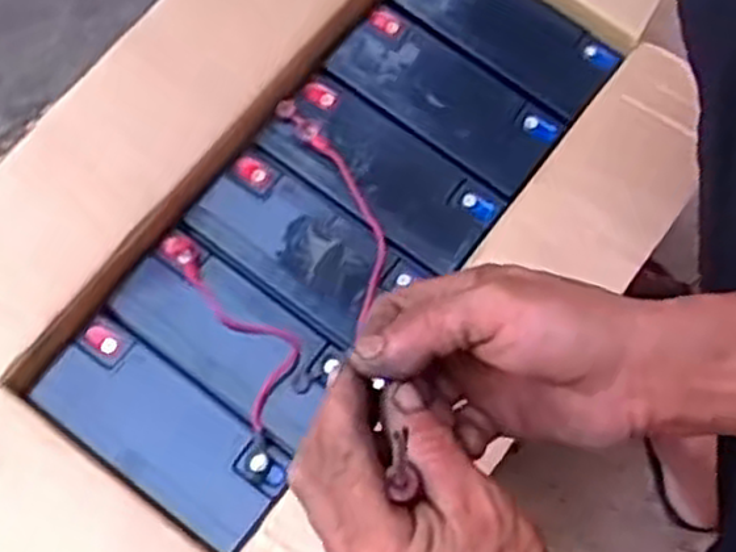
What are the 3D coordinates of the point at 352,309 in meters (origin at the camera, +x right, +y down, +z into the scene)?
(-0.010, 0.023, 0.664)

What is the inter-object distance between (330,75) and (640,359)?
405 millimetres

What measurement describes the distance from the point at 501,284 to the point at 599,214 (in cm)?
29.2

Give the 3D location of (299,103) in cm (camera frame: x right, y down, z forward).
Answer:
(-5.0, -12.4, 70.1)

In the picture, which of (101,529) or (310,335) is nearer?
(101,529)

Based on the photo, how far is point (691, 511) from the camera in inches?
29.30

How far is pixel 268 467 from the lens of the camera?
625 mm

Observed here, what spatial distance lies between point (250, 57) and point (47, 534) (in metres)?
0.34

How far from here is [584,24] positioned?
71.1cm

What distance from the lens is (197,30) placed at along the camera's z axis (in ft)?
2.19

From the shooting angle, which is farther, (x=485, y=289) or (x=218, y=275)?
(x=218, y=275)

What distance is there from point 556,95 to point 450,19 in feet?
0.32

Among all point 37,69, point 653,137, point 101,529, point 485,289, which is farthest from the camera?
point 37,69

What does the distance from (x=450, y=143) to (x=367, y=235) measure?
0.298ft

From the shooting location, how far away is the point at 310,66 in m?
0.70

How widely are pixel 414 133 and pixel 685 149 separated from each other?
189 millimetres

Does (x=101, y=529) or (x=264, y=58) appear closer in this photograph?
(x=101, y=529)

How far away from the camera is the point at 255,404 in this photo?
2.101 feet

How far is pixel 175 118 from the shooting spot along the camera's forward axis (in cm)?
66.7

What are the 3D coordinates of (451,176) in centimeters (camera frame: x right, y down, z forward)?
(5.9, -7.1, 68.8)

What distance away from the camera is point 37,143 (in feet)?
2.09

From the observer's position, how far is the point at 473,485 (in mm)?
365

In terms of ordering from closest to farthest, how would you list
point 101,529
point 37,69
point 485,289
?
1. point 485,289
2. point 101,529
3. point 37,69
